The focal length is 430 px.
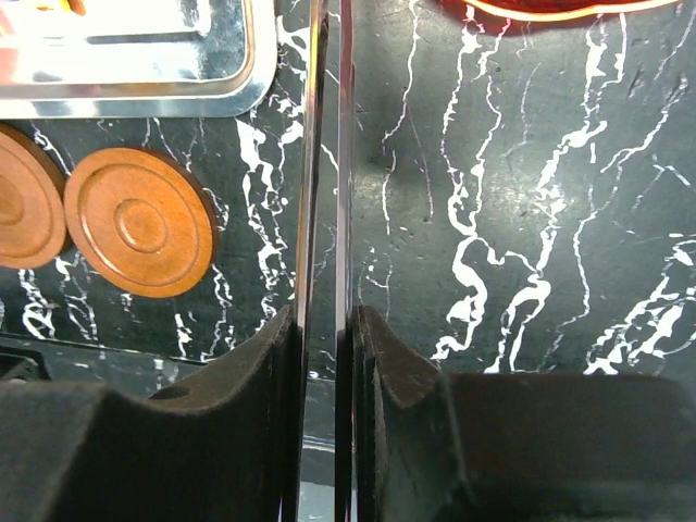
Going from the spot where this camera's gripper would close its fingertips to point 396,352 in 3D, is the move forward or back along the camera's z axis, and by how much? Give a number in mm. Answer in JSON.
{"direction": "back", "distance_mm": 52}

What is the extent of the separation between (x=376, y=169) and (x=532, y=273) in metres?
0.122

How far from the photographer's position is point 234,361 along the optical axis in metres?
0.091

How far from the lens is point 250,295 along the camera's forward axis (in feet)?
1.041

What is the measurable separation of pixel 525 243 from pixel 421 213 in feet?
0.224

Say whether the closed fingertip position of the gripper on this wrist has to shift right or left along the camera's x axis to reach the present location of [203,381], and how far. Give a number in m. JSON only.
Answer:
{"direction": "left", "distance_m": 0.019}

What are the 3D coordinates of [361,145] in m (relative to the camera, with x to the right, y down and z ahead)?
(0.008, -0.073, 0.259)

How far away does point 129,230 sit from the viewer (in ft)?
0.990

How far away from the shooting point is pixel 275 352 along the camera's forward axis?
0.097 m

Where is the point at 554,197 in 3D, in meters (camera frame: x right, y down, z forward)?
(0.123, -0.040, 0.255)

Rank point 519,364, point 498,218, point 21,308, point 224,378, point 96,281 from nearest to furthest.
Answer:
point 224,378
point 498,218
point 519,364
point 96,281
point 21,308

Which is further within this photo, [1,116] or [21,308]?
[21,308]

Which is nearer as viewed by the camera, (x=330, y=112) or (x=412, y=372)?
(x=412, y=372)

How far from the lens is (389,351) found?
9.8 cm

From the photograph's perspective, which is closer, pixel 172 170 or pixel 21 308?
pixel 172 170

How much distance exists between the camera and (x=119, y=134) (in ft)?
0.918

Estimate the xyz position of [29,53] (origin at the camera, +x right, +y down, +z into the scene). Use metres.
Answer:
(-0.199, -0.132, 0.264)

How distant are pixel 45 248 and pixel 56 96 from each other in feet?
0.369

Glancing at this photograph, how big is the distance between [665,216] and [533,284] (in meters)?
0.083

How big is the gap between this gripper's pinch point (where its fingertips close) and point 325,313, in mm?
166

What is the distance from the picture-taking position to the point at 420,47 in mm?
232

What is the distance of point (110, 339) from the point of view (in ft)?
1.175

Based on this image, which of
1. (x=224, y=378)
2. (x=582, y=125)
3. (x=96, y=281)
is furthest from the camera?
(x=96, y=281)

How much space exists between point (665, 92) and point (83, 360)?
18.36 inches

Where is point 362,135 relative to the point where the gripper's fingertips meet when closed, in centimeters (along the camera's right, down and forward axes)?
(1.6, -9.4, 10.7)

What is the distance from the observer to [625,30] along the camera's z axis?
0.215 m
